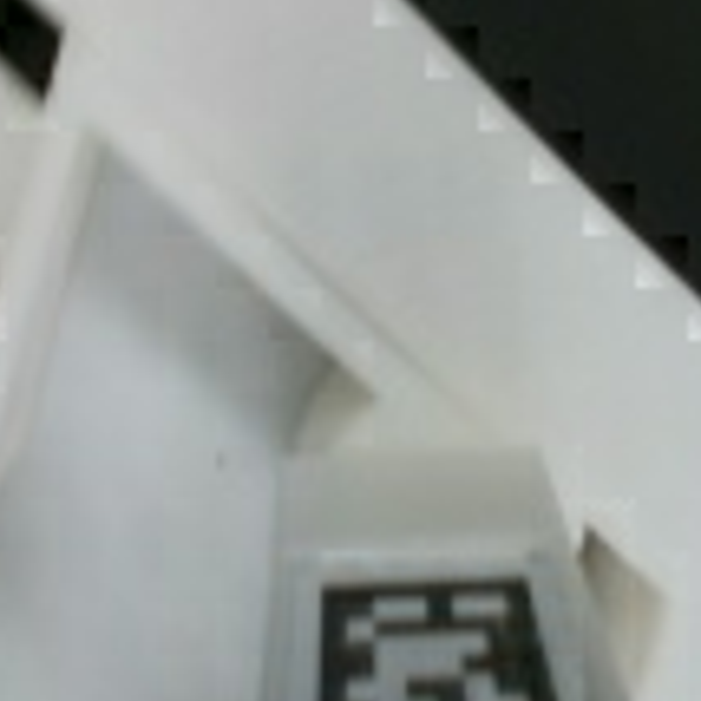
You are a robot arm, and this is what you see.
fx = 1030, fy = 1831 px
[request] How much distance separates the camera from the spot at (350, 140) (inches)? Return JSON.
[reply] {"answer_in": 4.7}
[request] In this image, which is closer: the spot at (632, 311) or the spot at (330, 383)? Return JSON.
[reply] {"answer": "spot at (632, 311)"}
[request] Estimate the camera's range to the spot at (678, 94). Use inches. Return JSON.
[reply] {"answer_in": 5.9}
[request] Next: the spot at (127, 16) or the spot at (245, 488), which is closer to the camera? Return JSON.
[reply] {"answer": "spot at (127, 16)"}
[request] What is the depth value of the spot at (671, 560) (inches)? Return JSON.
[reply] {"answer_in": 5.0}
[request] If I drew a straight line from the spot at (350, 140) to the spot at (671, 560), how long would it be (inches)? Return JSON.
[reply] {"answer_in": 1.9}
